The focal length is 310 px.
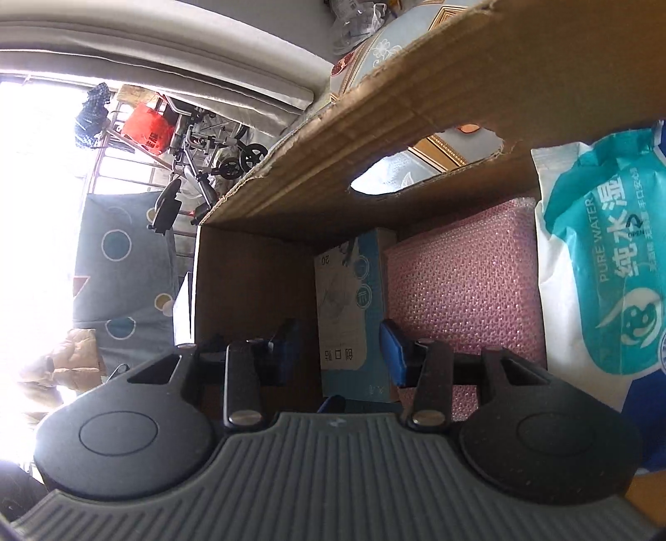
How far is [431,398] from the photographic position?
0.064 meters

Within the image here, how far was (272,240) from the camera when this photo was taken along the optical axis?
223 millimetres

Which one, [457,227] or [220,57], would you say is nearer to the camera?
[457,227]

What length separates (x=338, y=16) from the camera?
1106 millimetres

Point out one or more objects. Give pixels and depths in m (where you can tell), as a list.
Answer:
- cardboard box (416, 83)
- cardboard carton (416, 104)
- blue box (354, 316): 0.203 m

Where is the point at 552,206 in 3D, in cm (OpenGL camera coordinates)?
(8.6, 1.9, -10.2)

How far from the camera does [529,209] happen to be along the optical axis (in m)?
0.126

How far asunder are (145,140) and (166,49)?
0.736m

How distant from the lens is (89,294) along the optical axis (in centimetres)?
160.0

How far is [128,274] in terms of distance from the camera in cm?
178.2

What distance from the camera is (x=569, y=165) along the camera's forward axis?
3.77 inches

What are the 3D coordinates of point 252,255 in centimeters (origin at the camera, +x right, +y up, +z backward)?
(-5.8, -0.1, -21.1)

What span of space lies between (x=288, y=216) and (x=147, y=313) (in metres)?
2.134

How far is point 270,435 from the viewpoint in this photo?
5.1 centimetres

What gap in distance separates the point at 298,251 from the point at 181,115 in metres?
1.538

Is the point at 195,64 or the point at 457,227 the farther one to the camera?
the point at 195,64

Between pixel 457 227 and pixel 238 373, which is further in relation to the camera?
pixel 457 227

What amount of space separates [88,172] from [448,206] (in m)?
2.412
